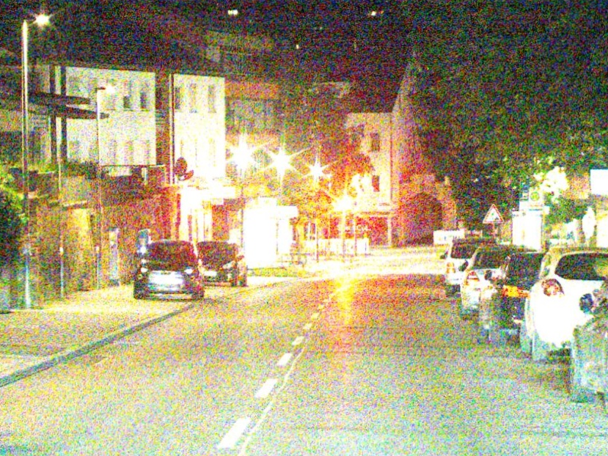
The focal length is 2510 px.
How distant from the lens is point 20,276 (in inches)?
1992

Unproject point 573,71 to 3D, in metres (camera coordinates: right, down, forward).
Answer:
(4.45, -2.57, 41.42)

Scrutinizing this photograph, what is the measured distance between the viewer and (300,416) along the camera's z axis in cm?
2134

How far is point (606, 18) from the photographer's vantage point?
36.5 meters

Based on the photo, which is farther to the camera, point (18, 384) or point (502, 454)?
point (18, 384)

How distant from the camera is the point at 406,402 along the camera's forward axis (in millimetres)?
23199

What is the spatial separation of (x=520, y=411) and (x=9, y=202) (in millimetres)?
28840

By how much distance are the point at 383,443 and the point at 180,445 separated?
4.84 feet

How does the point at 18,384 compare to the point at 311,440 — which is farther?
the point at 18,384

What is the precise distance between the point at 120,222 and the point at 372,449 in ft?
193

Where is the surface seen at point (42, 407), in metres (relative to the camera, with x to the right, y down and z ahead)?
(-2.42, 1.66, 23.34)

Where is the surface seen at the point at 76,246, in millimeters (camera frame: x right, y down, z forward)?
(-5713, 479, 63428)

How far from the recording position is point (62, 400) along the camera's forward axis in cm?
2440

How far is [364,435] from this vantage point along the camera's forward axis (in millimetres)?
19092

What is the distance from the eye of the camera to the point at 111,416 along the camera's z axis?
21944 millimetres

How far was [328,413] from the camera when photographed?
2161 centimetres

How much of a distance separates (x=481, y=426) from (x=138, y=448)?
329 centimetres

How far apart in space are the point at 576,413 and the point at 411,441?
3502mm

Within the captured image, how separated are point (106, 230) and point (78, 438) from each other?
55.0 meters

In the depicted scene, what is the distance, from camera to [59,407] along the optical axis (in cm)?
2315
